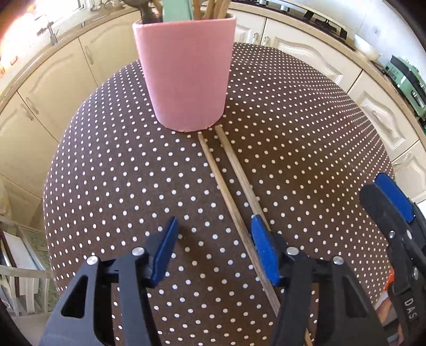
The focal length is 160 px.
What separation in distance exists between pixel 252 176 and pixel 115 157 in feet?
0.446

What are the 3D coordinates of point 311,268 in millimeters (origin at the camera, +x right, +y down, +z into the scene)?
(47, 44, 60)

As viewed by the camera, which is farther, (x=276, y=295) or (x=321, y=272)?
(x=276, y=295)

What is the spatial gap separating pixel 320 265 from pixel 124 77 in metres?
0.324

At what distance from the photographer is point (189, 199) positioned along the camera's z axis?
0.132 metres

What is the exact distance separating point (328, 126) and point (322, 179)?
94 millimetres

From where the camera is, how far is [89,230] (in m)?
0.113

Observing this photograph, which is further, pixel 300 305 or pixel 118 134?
pixel 118 134

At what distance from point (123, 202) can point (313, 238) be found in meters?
0.175

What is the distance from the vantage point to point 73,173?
132 millimetres

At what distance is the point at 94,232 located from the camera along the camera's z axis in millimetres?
113

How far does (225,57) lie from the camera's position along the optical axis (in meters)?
0.100

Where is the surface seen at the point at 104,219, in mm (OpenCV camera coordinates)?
(-98, 37, 119)

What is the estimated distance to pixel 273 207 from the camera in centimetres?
13.4

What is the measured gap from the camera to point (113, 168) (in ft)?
0.460

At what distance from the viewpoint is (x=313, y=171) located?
15.1 cm

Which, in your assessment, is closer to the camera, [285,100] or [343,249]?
[343,249]
